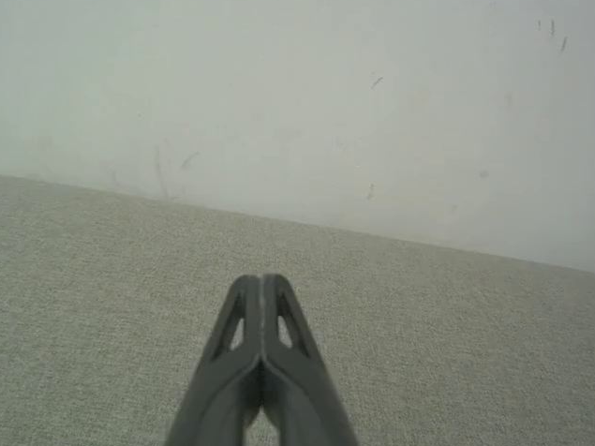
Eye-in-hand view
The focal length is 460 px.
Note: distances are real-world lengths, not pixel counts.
### Please give distance of the spot at (35, 2) from the spot at (113, 237). Use a full sentence.
The vector from the spot at (35, 2) to the spot at (113, 237) has a length of 269 mm.

### The spot at (48, 214) closer than 900 mm to the lens?
yes

### Need to know how much deeper the spot at (35, 2) is than the spot at (495, 417). Use a full sentence.
Along the optical axis, the spot at (35, 2) is offset behind the spot at (495, 417) by 186 mm.

### How far off is the spot at (179, 258) from whoever took this picture? Tell me briefly.
The depth of the spot at (179, 258) is 329 mm.

